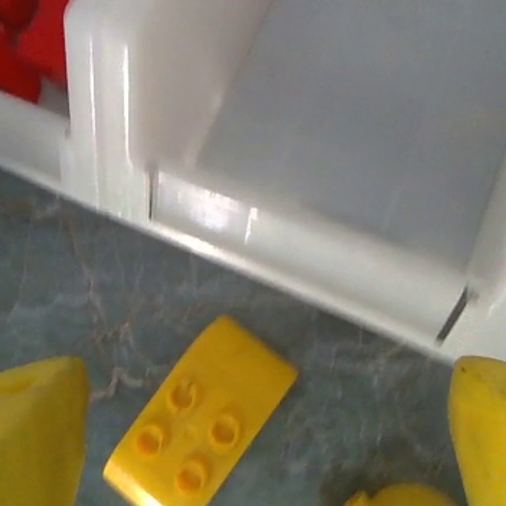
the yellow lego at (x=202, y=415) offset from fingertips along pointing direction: 50 mm
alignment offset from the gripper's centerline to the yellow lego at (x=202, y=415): left by 20 mm and down by 66 mm
